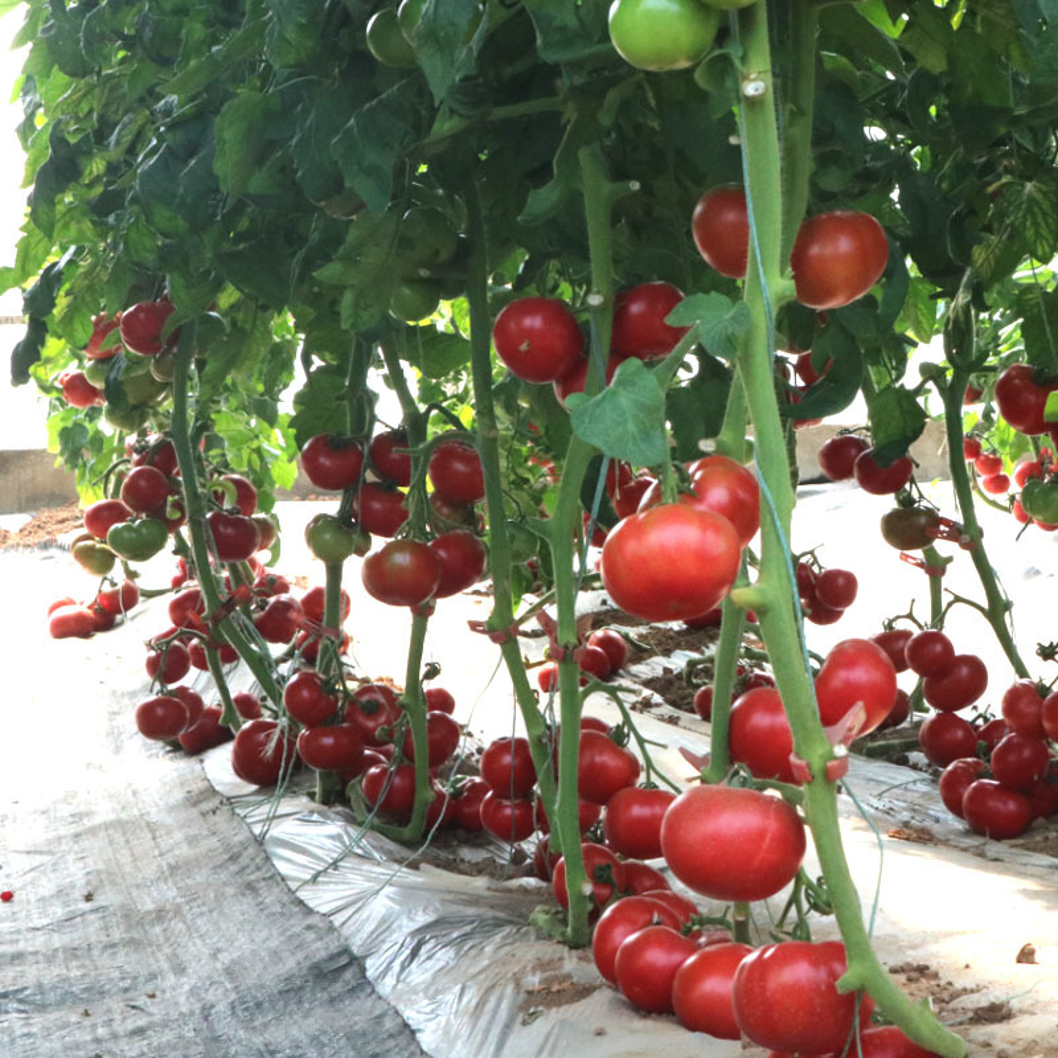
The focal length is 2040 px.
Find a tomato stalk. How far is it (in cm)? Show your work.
Pixel: (496, 503)
Endpoints: (470, 185), (549, 815)
Span in the image = sqrt((549 - 470)^2 + (815 - 185)^2) = 635 px
True span: about 56.3 cm
Distance = focal length * true span / span in the image = 2040 * 56.3 / 635 = 180.9 cm
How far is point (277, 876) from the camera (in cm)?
220.5
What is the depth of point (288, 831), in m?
2.321
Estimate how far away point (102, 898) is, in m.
2.248
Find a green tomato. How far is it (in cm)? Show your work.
Pixel: (335, 540)
Endpoints: (306, 533), (369, 548)
Span in the image = sqrt((369 - 306)^2 + (548 - 533)^2) = 65 px
True span: about 6.9 cm
Distance = focal length * true span / span in the image = 2040 * 6.9 / 65 = 216.6 cm
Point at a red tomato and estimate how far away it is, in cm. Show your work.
Pixel: (733, 843)
Endpoints: (661, 831), (803, 853)
Span in the image = sqrt((803 - 661)^2 + (853 - 831)^2) = 144 px
True span: about 8.3 cm
Distance = focal length * true span / span in the image = 2040 * 8.3 / 144 = 117.6 cm
